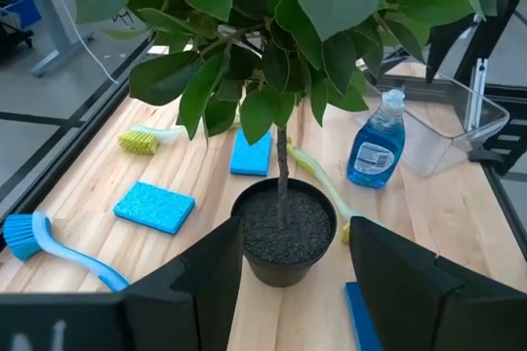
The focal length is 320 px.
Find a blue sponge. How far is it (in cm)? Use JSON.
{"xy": [151, 206], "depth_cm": 47.0}
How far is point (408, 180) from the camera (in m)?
0.537
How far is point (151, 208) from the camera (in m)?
0.467
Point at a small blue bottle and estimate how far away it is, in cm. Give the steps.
Position in the image: (379, 140)
Opposite edges: (359, 130), (403, 145)
Size in the image = √((403 - 359)² + (145 - 130)²) = 46 px
Real size ≈ 6.6 cm
Depth = focal length × real size / size in the image = 320 × 6.6 / 46 = 45.9 cm
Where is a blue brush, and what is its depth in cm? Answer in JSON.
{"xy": [27, 233], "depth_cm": 41.9}
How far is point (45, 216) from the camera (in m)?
0.441
